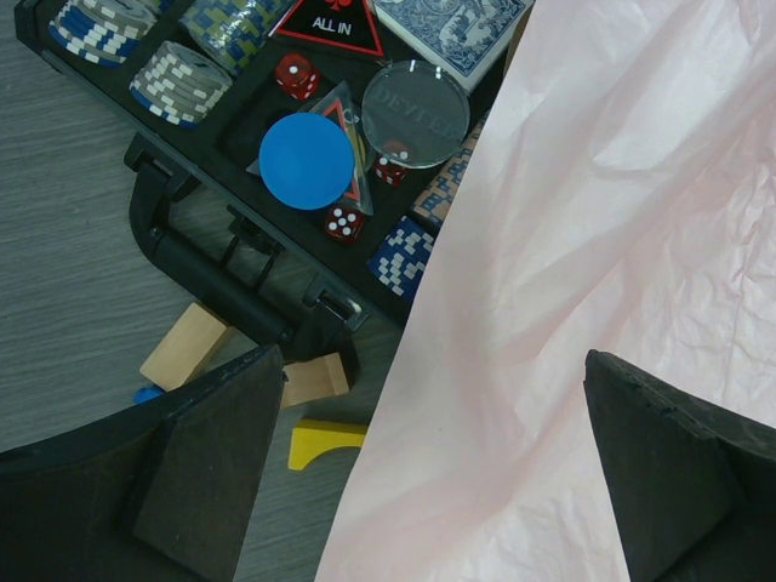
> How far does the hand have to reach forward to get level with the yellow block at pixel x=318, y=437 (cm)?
4.9 centimeters from the fingertips.
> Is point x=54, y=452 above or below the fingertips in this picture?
In the picture, point x=54, y=452 is below the fingertips.
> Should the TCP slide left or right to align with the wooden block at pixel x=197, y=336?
Left, judging by the image.
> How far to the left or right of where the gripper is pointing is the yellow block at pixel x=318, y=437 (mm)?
68 millimeters to the left to line up with the yellow block at pixel x=318, y=437.
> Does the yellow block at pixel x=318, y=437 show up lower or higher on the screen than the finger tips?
The yellow block at pixel x=318, y=437 is lower in the image.
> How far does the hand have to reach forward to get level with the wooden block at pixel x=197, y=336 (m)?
0.092 meters more.
